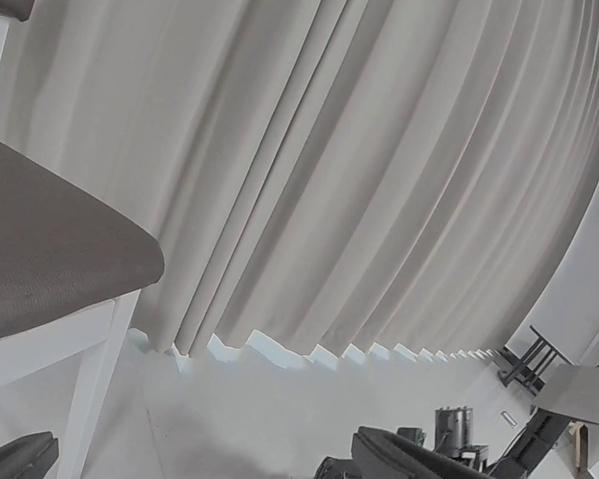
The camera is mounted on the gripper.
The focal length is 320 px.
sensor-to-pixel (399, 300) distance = 47.4 inches
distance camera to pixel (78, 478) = 12.0 inches
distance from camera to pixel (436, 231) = 45.2 inches
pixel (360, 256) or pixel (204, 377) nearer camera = pixel (204, 377)
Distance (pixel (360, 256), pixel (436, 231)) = 15.1 inches
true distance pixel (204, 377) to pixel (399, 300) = 30.3 inches
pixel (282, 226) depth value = 30.9 inches
